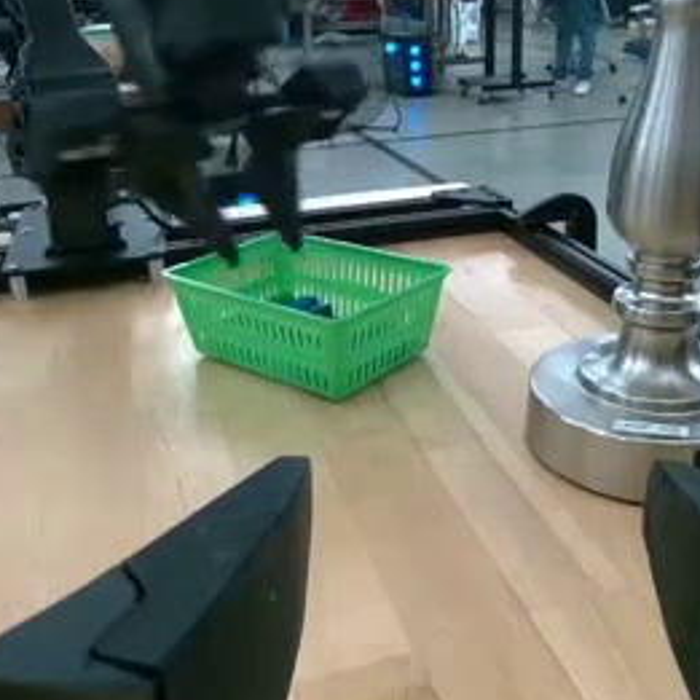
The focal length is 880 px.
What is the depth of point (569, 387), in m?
0.434
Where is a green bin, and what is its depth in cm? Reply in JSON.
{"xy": [331, 355], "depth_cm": 48.3}
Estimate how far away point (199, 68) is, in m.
0.451
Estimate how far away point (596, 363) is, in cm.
43.9
